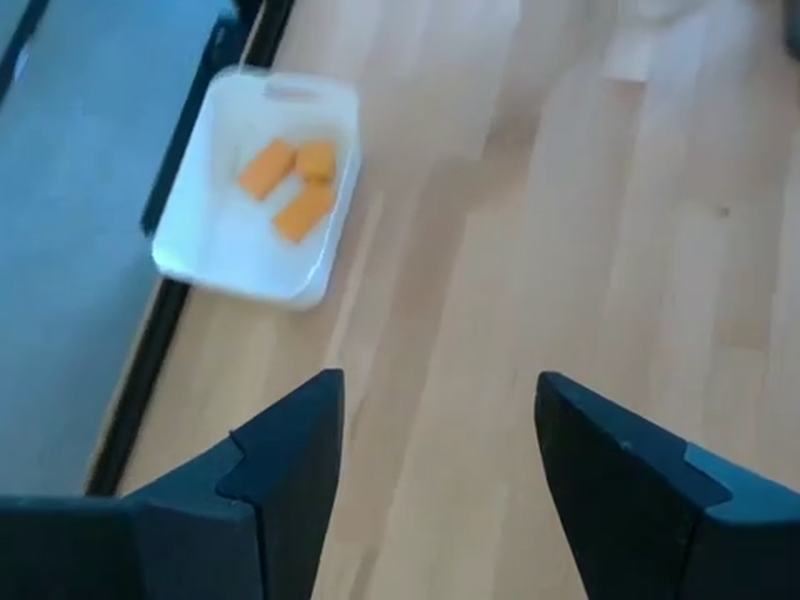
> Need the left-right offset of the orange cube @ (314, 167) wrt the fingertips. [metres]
Left by 0.087 metres
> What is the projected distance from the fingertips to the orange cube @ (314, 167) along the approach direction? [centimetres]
Approx. 44.1 centimetres
